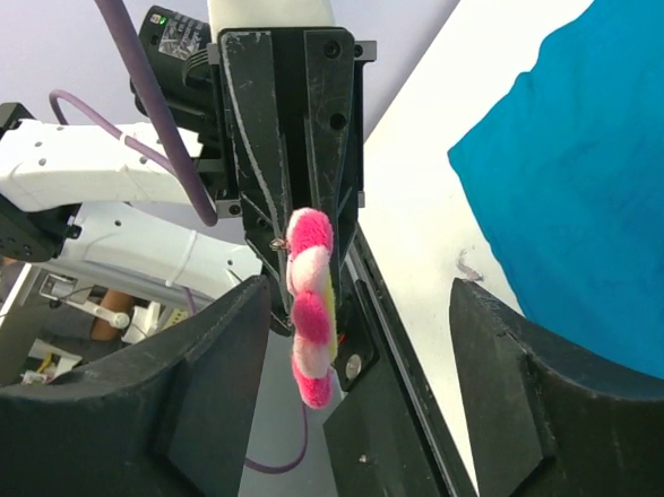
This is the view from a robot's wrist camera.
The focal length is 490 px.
Q: How far from the camera would you say the garment located at (x=653, y=164) is?
A: around 0.373 metres
Q: Looking at this frame, should the TCP go left to align with the garment located at (x=653, y=164)? (Y/N)
A: N
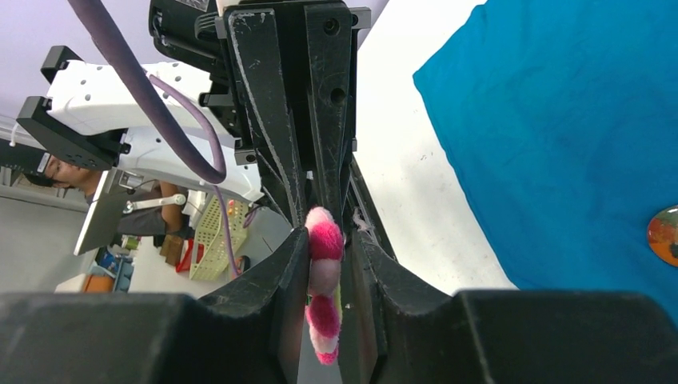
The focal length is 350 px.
Q: How far from the camera would you say the round orange pin is?
A: around 0.238 metres
Q: Looking at this frame, should the TCP go left to align with the round orange pin? (Y/N)
A: N
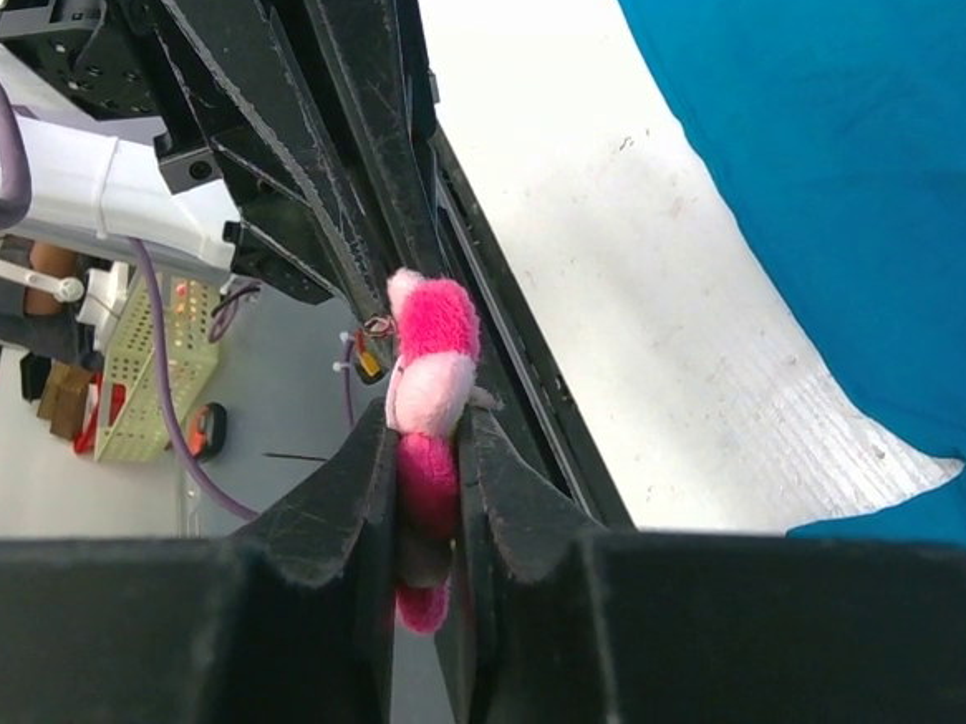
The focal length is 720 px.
Q: How far from the camera would you say the garment located at (x=898, y=70) is?
A: around 0.286 metres
Q: Looking at this frame, should the TCP go left to align with the garment located at (x=898, y=70)? (Y/N)
A: N
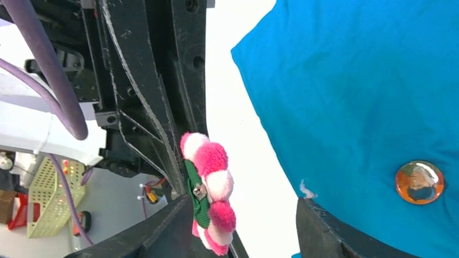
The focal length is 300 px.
Q: How far from the camera would you say the round orange pin is?
A: around 0.296 metres
Q: Looking at this frame, should the TCP go left to align with the round orange pin? (Y/N)
A: N
